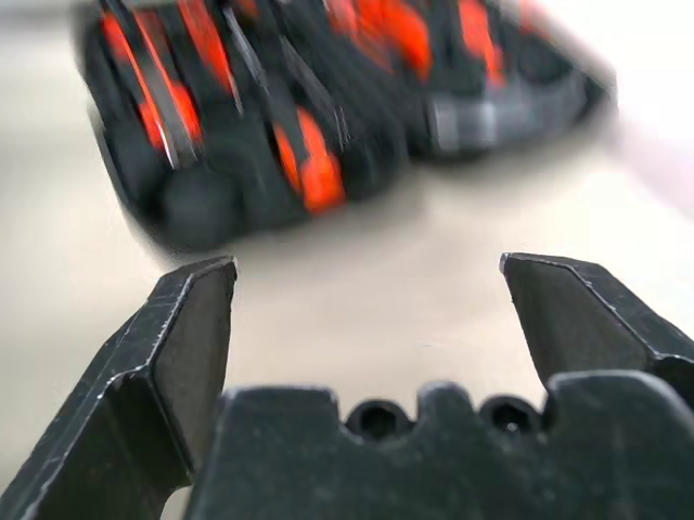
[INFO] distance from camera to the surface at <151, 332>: 6 cm
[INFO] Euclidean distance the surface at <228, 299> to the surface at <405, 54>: 24 cm
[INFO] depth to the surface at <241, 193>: 21 cm
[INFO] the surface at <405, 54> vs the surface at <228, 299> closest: the surface at <228, 299>
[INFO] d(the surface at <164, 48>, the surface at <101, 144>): 10 cm
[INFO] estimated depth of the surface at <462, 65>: 27 cm
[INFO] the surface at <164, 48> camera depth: 28 cm
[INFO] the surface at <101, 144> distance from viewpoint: 22 cm
